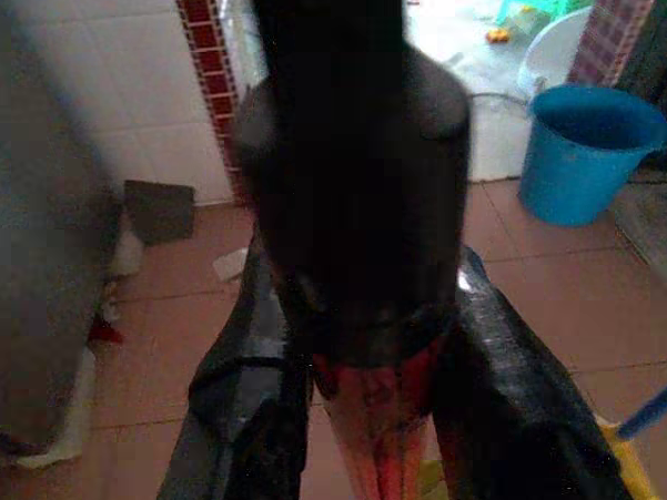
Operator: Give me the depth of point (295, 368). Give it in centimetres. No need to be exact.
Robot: 6 cm
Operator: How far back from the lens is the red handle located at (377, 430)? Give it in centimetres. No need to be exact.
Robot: 8 cm
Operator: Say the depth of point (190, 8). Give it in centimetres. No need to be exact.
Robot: 82 cm
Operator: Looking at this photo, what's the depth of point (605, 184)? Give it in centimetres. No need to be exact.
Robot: 94 cm
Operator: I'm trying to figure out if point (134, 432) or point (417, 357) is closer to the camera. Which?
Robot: point (417, 357)
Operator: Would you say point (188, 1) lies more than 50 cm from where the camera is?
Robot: yep
